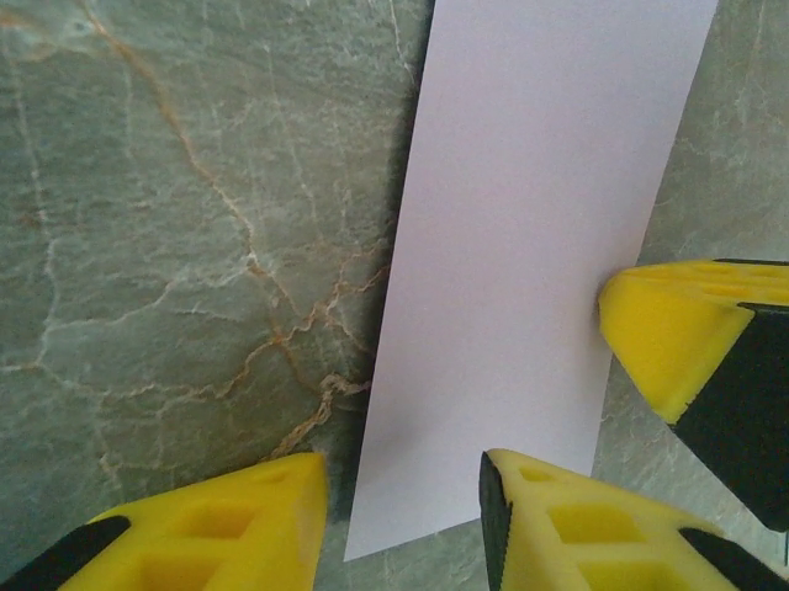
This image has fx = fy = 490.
Across and up/down, how far is the paper at pixel (551, 101) from where the TCP is pointing (m)? No need to be exact. Answer in JSON. Count left and down as positive.
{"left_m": -0.04, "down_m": -0.06}
Estimate depth: the paper at pixel (551, 101). Report lengths in m. No need to be exact. Answer in JSON.
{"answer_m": 0.11}
